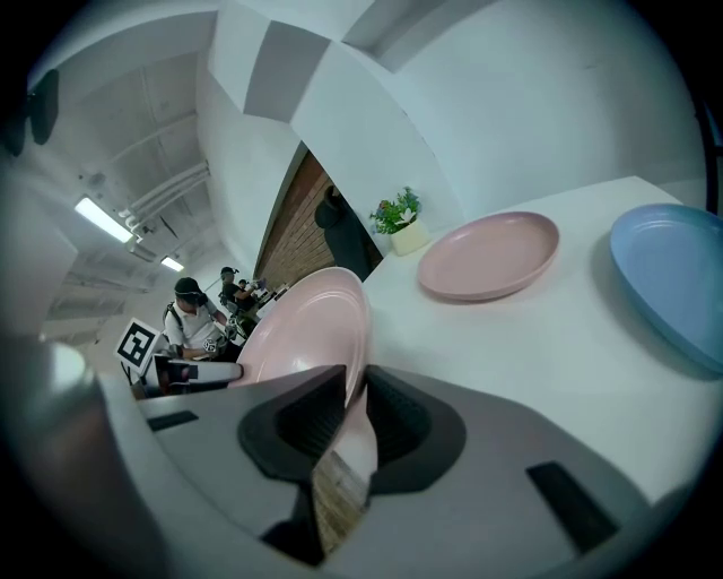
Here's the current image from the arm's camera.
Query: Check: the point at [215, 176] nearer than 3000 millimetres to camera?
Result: yep
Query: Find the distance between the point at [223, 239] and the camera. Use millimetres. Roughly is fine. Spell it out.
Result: three thousand six hundred ten millimetres
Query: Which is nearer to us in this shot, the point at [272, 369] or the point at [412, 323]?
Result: the point at [272, 369]
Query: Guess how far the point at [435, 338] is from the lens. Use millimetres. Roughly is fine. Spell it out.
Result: two hundred thirteen millimetres
